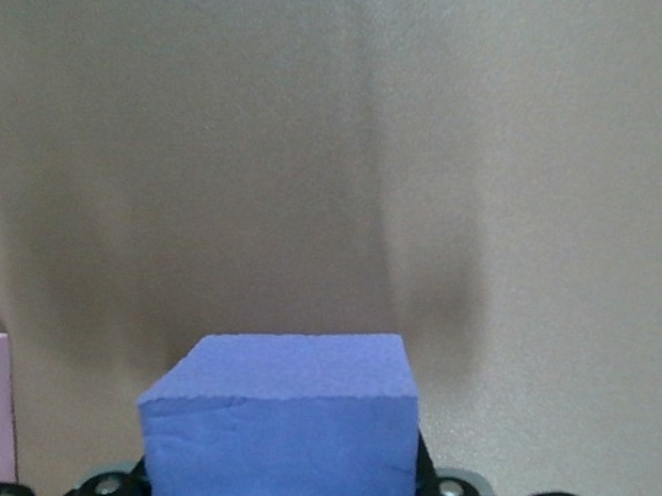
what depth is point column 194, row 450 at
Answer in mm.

110

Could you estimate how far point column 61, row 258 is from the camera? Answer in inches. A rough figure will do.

7

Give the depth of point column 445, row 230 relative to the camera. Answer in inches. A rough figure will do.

7

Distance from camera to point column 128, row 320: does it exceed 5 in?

Yep

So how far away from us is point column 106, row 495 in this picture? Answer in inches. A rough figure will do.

4

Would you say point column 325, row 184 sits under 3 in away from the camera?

Nope

